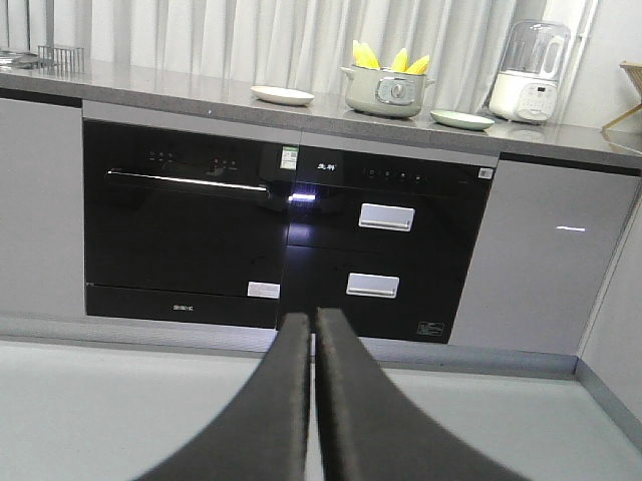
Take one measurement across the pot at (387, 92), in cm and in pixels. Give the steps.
Real size ~ 24.8 cm
Edge pixels: (347, 87), (422, 97)
Size in pixels = sqrt((422 - 347)**2 + (97 - 87)**2) = 76 px
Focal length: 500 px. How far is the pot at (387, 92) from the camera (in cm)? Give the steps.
Depth = focal length * real size / size in pixels = 500 * 24.8 / 76 = 163.2 cm
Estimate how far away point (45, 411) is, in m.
1.300
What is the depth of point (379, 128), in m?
1.425
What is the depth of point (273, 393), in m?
0.081
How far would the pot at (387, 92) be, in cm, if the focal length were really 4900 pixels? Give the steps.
Depth = focal length * real size / size in pixels = 4900 * 24.8 / 76 = 1598.9 cm
